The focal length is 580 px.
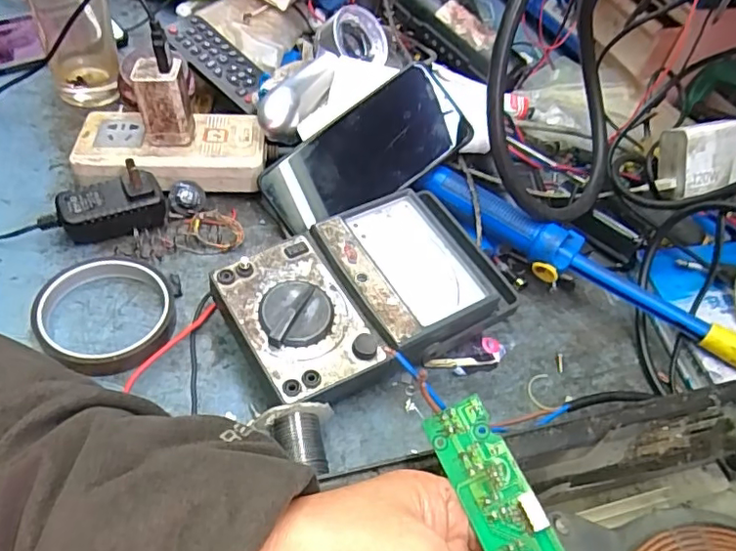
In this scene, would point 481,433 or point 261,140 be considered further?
point 261,140

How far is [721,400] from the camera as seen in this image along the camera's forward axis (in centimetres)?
35.8

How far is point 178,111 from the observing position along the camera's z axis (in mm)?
436

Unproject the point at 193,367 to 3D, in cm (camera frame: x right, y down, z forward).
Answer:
(-11.5, 6.1, 37.4)

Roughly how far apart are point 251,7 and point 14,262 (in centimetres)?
35.6

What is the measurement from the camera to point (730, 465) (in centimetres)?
36.9

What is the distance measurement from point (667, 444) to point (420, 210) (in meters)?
0.227

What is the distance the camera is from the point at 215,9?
58.6 cm

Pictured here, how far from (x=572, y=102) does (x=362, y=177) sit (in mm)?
279

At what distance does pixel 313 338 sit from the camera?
1.155 ft

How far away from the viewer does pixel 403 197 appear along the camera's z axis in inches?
17.12

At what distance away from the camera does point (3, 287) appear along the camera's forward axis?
15.85 inches

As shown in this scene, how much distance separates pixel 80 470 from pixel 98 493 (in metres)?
0.013

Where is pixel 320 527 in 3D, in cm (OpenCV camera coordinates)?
(-1.8, 9.4, 21.1)

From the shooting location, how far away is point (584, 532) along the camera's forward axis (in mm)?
291

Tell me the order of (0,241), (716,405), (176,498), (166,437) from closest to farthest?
(176,498), (166,437), (716,405), (0,241)

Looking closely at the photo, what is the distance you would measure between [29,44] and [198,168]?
10.92 inches

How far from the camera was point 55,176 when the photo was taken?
47.6cm

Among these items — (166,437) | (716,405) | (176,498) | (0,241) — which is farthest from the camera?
(0,241)

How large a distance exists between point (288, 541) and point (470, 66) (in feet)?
1.733

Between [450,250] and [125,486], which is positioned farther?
[450,250]

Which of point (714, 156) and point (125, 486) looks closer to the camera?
point (125, 486)

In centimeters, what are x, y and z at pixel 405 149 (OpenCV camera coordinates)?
(2.9, -9.9, 46.0)
